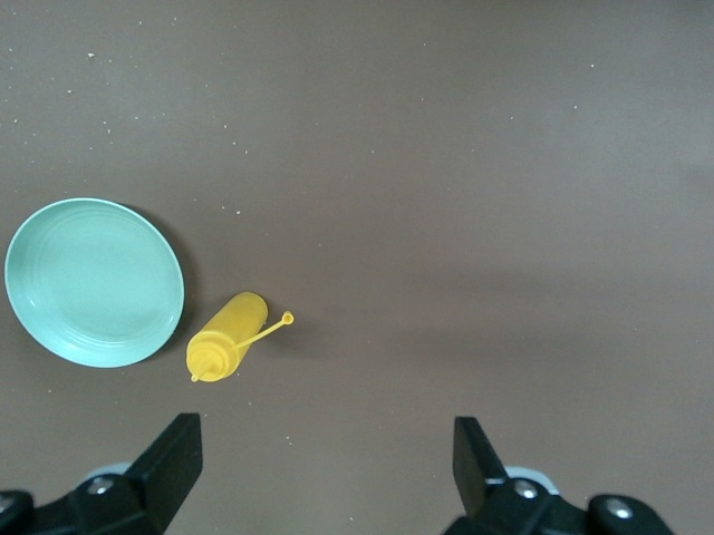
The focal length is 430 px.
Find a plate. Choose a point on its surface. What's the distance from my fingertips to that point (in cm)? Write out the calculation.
Where the fingertips would meet: pixel (332, 426), depth: about 16.4 cm
Plate: pixel (95, 281), depth: about 50.4 cm
Ahead = object depth - fingertip depth = 50.4 - 16.4 = 34.0 cm
Right of the fingertips: about -30.1 cm
Down from the fingertips: about -4.6 cm
Straight-line distance = sqrt(ahead^2 + right^2 + down^2) = sqrt(34.0^2 + (-30.1)^2 + (-4.6)^2) = 45.6 cm
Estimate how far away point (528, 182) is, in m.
0.49
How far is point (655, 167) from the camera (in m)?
0.48
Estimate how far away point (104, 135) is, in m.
0.47
